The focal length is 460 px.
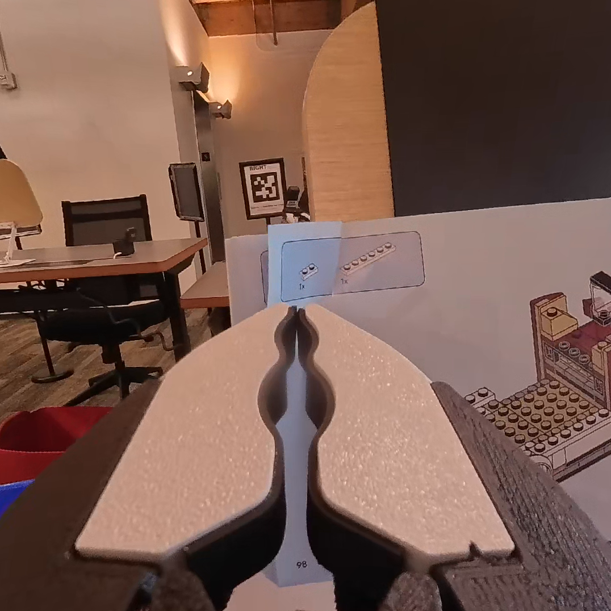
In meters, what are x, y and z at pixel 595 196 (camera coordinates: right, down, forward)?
(0.110, -0.039, 0.180)

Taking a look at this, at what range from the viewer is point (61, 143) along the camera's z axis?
414.7cm

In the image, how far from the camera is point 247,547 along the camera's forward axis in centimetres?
6.8

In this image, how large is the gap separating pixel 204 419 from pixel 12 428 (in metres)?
1.99

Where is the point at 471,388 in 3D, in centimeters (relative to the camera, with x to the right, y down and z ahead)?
(5.6, 3.0, 15.5)

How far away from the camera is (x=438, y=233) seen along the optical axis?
15.9 centimetres

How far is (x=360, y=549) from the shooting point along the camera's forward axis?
0.07m

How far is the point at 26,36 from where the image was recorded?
13.026 ft

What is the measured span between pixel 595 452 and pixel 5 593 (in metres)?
0.17

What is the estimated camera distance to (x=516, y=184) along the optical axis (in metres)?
0.18

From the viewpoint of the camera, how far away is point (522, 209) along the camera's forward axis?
0.16m

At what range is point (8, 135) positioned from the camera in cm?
413.1

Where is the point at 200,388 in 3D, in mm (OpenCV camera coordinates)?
(-22, 18, 92)

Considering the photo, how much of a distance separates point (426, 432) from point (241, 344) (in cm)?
4.6

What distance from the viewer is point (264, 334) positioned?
0.364ft
